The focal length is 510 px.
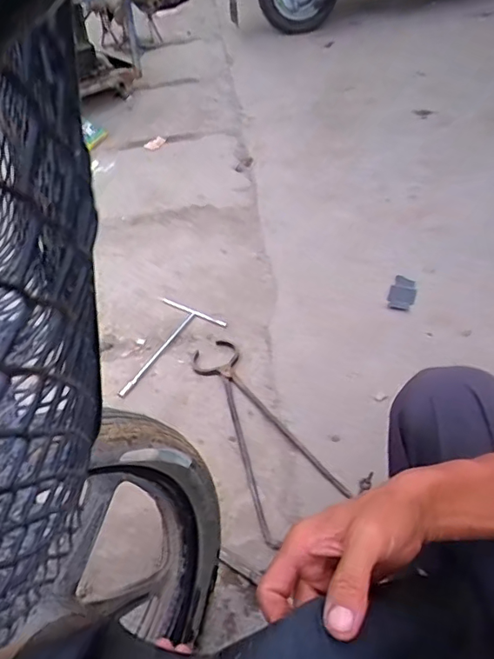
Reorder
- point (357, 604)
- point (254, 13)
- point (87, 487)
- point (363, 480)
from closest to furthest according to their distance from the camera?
point (357, 604) → point (87, 487) → point (363, 480) → point (254, 13)

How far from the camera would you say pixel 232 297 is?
128.7cm

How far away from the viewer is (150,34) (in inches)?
94.86

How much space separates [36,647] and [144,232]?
1.16m

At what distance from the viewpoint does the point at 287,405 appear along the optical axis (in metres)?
1.04

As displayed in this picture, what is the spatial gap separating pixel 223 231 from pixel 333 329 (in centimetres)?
52.6

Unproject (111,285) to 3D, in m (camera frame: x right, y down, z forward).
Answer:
(-0.349, -0.113, 1.317)

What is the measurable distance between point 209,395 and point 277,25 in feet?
6.10

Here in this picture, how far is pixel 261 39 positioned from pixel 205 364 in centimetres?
175.9

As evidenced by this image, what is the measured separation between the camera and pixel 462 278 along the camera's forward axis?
1.18 m

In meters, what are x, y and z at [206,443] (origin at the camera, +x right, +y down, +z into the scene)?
(-0.080, 0.226, 1.008)

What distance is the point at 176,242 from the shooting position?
1.46 m

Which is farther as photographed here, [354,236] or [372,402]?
[354,236]

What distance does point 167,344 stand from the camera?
3.941ft

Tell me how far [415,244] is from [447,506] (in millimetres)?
975

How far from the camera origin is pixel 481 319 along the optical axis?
111.2cm

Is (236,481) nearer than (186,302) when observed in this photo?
Yes

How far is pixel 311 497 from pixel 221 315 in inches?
19.95

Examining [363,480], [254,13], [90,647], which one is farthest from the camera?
[254,13]

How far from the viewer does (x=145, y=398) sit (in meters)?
1.09

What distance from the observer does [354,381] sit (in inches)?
42.00

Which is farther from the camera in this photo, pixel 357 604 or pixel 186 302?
pixel 186 302

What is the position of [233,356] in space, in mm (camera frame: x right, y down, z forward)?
(-30, 59, 1129)
